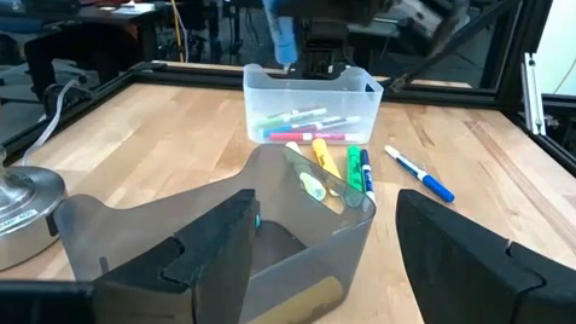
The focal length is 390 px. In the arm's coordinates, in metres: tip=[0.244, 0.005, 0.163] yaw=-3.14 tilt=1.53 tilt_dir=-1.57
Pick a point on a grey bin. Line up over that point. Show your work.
Grey bin: at (294, 233)
Spot straight below the gripper: below the image
Offset right in the image ≈ 0.009 m
Offset up in the image ≈ 0.215 m
Image right, in the arm's axes = (cos(yaw), sin(yaw)) = (cos(-3.14), sin(-3.14)) = (-1.000, -0.002)
Image up, in the arm's axes = (-sin(yaw), cos(yaw)) = (0.002, -1.000)
Move = offset right × image right + offset up × image up = 0.009 × (-1.000, -0.002) + 0.215 × (0.002, -1.000) = (-0.009, -0.215) m
Target = tip + move = (0.244, 0.005) + (-0.009, -0.215) = (0.235, -0.210) m
Distance to move = √((-0.009)² + (-0.215)²) = 0.215 m
Lined up to begin with (within 0.02 m)? 0.215 ≥ 0.02, so no
